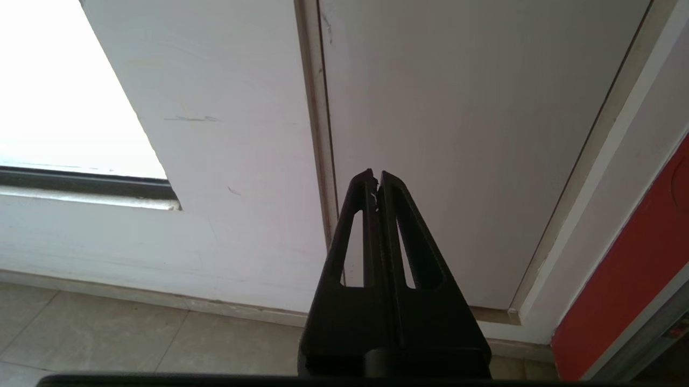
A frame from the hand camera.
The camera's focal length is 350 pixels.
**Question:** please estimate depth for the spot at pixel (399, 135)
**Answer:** 73.2 cm

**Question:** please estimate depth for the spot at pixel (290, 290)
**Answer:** 112.5 cm

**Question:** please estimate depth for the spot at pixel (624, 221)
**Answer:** 71.1 cm

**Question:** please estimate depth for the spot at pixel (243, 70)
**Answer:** 66.6 cm

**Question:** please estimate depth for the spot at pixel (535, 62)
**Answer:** 59.4 cm

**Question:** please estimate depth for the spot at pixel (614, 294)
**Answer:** 72.7 cm

